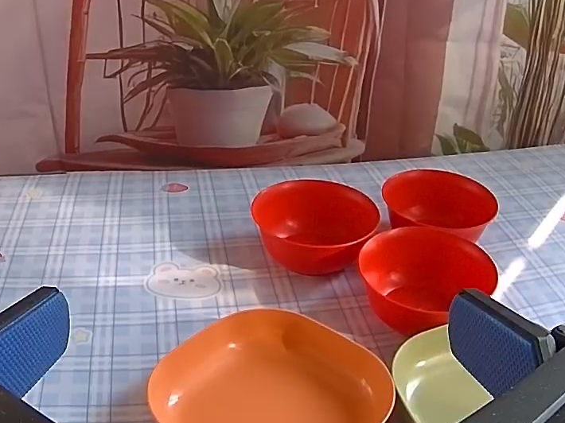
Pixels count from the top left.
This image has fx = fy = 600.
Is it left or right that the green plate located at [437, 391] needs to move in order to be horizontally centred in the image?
left
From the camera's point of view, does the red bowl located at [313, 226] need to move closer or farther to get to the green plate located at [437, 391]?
closer
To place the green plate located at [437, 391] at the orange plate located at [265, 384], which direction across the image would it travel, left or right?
left
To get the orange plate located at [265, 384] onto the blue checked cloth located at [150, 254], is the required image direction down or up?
up
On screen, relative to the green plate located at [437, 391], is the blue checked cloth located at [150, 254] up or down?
up
